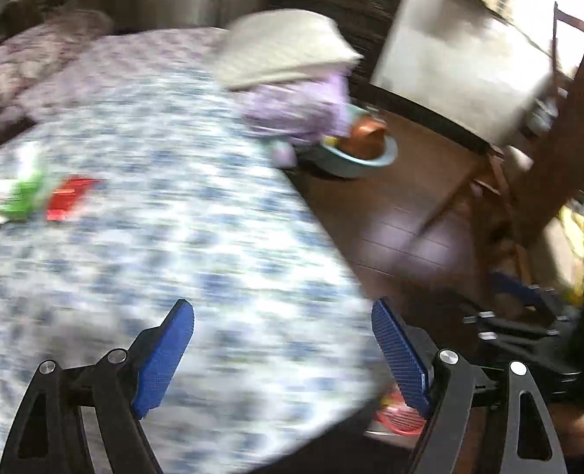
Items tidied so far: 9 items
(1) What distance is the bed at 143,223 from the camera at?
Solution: Approximately 20.6 cm
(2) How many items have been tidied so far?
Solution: So far, 9 items have been tidied.
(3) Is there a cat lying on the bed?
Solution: No, there is no cat on the bed.
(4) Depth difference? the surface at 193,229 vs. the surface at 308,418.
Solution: Approximately 5.6 cm
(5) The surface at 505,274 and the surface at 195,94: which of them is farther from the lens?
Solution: The surface at 195,94
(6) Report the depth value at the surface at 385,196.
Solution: Approximately 102.0 cm
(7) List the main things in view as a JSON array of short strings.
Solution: ["bed with a blue and white patterned cover", "small red item", "green and white item", "pale cushion-like item", "purple patterned fabric", "blue tub with a brown item in it", "dark brown floor", "black gripper with blue fingertips"]
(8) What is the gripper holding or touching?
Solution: The gripper isn't holding anything; its fingers are open and empty.
